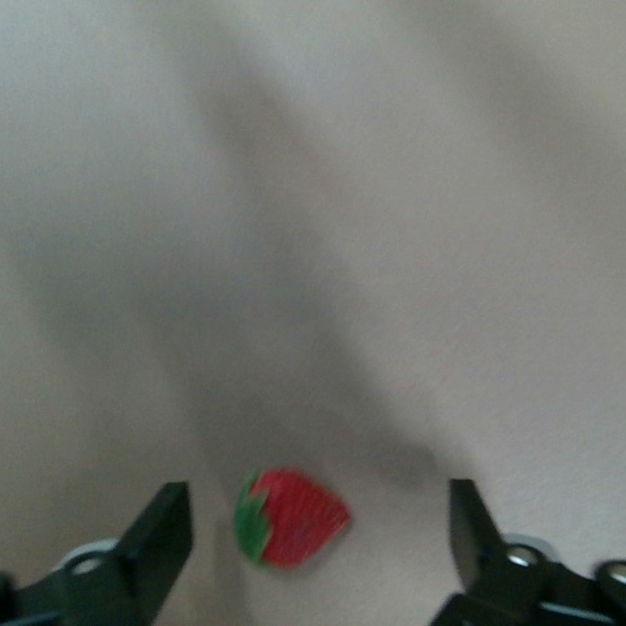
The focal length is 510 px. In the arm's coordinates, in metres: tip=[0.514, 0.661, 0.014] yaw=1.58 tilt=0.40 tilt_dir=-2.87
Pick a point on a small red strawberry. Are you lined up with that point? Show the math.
Small red strawberry: at (288, 515)
Spot straight below the gripper: (328, 494)
Error right in the image ≈ -0.013 m
Error up in the image ≈ -0.007 m
Image right, in the arm's axes = (cos(yaw), sin(yaw)) = (cos(1.58), sin(1.58)) = (-0.009, 1.000)
Image up, in the arm's axes = (-sin(yaw), cos(yaw)) = (-1.000, -0.009)
Move = error right × image right + error up × image up = -0.013 × (-0.009, 1.000) + (-0.007) × (-1.000, -0.009) = (0.007, -0.013) m
Target = tip + move = (0.514, 0.661) + (0.007, -0.013) = (0.521, 0.648) m
Distance to move = √(0.007² + (-0.013)²) = 0.015 m
Lined up (within 0.02 m)? 0.015 < 0.02, so yes
